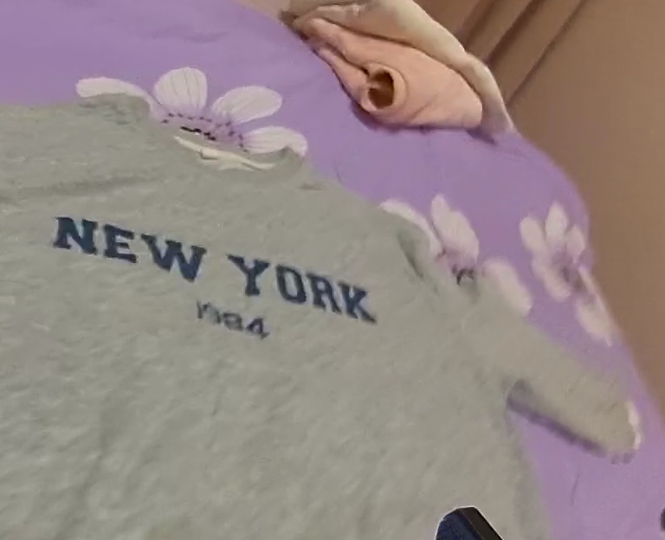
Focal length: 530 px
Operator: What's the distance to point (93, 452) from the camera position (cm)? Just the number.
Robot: 19.2
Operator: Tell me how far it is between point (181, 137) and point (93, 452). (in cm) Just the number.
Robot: 30.3
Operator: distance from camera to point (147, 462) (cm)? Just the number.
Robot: 20.4
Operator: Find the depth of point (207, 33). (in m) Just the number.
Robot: 0.538
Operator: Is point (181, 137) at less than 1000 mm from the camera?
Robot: yes
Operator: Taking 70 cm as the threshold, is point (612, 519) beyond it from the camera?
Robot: no
